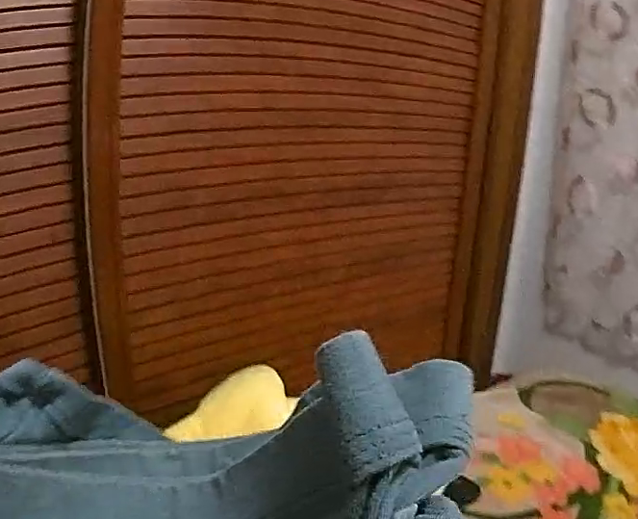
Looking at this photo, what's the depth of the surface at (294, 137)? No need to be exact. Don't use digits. eighty-four centimetres
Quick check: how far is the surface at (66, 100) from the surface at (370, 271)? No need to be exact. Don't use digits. fifty-six centimetres
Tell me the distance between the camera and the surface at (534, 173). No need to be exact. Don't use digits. two hundred two centimetres
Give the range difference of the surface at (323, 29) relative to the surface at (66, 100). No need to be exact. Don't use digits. sixteen centimetres
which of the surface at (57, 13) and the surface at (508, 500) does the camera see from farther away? the surface at (508, 500)
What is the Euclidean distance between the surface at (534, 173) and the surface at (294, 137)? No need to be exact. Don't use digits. one hundred forty-two centimetres
